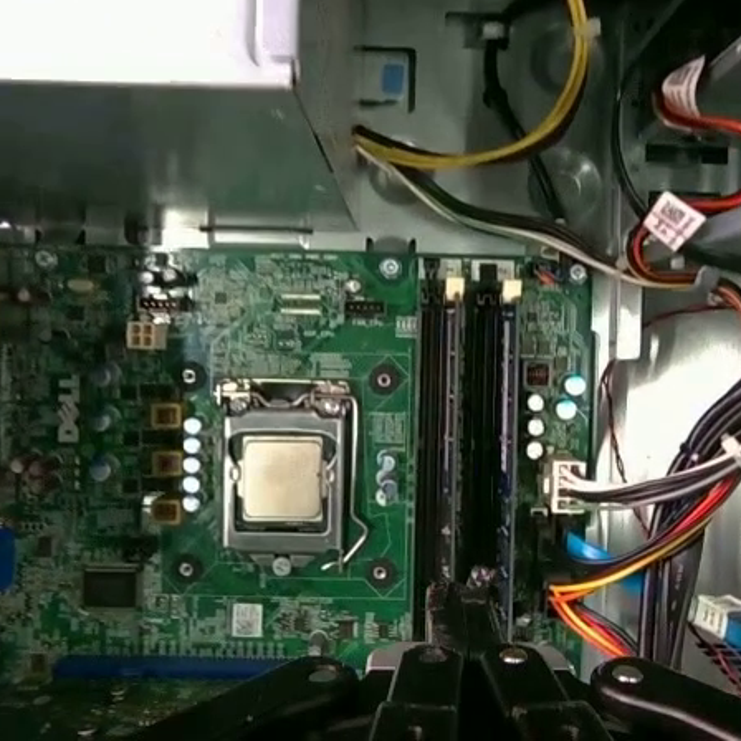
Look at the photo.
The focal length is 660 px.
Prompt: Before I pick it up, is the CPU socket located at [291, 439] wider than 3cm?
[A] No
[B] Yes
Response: B

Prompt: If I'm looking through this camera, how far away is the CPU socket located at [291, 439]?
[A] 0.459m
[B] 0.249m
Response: B

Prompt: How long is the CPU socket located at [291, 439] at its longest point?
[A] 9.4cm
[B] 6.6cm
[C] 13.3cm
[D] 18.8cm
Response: B

